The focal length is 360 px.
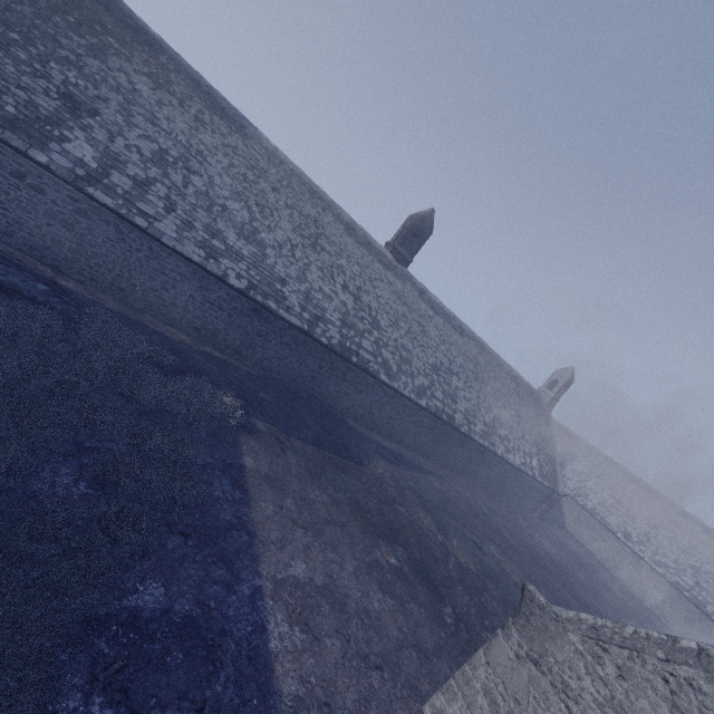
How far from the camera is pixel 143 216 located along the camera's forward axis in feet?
41.6

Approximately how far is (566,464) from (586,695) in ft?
143

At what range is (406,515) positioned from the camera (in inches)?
556

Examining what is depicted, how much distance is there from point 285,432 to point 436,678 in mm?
8204

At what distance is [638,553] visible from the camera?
32625mm

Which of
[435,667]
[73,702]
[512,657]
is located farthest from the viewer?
[435,667]

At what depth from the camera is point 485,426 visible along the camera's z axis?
2575 cm

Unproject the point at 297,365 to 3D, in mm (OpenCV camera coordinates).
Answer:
(-2876, 403, 17203)

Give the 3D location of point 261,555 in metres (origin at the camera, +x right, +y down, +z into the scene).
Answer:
(-2.04, 4.24, 7.65)

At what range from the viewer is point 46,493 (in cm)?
579

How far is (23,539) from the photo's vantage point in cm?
478

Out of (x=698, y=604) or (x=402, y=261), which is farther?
(x=698, y=604)

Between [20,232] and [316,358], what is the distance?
11.4m

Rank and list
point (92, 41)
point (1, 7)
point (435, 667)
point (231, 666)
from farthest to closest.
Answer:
point (92, 41), point (1, 7), point (435, 667), point (231, 666)

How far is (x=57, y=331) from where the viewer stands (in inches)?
341

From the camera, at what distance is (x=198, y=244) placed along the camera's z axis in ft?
45.5

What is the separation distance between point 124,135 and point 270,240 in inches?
248

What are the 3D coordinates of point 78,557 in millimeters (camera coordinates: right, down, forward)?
(-3895, 2802, 4996)

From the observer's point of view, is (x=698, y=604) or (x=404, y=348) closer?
(x=404, y=348)

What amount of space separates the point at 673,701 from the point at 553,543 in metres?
26.5

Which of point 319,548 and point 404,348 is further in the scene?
point 404,348

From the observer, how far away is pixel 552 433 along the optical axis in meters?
34.3

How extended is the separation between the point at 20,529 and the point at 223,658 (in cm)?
345
